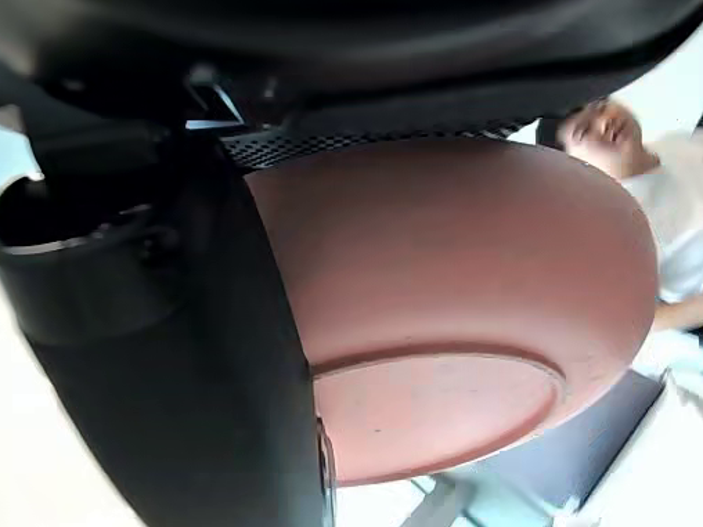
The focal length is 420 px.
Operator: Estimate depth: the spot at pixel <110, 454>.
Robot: 0.057 m
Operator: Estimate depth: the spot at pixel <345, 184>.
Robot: 0.082 m
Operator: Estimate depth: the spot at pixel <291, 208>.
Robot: 0.080 m
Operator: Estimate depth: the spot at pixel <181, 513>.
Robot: 0.065 m
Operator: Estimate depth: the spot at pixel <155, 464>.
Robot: 0.059 m
